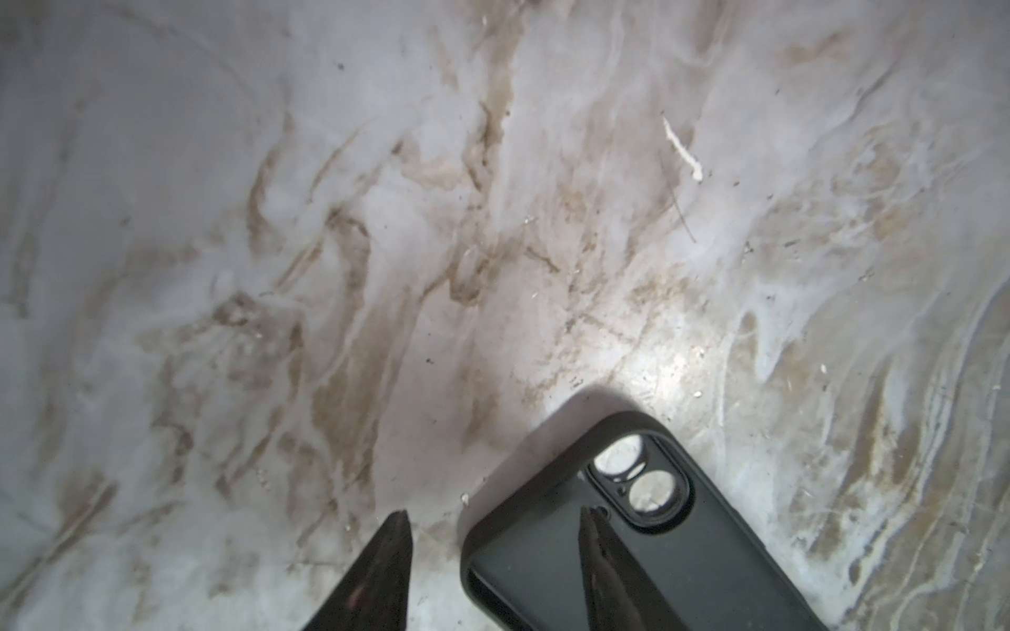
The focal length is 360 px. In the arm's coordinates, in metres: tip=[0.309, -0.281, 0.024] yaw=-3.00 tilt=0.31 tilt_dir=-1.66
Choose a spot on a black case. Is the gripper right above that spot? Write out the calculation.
Black case: pixel (524, 551)
Where the gripper would land: (491, 499)
Gap right in the picture ≈ 0.011 m
Gap up in the picture ≈ -0.018 m
Picture right, in the arm's axes = (cos(yaw), sin(yaw)) = (cos(-3.00), sin(-3.00)) = (-0.990, -0.141)
Picture up, in the arm's axes = (-sin(yaw), cos(yaw)) = (0.141, -0.990)
Move = gap right · picture right + gap up · picture up = 0.011 · (-0.990, -0.141) + (-0.018) · (0.141, -0.990) = (-0.013, 0.016) m
Target = tip + move = (0.309, -0.281) + (-0.013, 0.016) = (0.296, -0.265) m
Distance to move = √((-0.013)² + 0.016²) = 0.021 m
Lined up (within 0.02 m)? 0.021 ≥ 0.02, so no
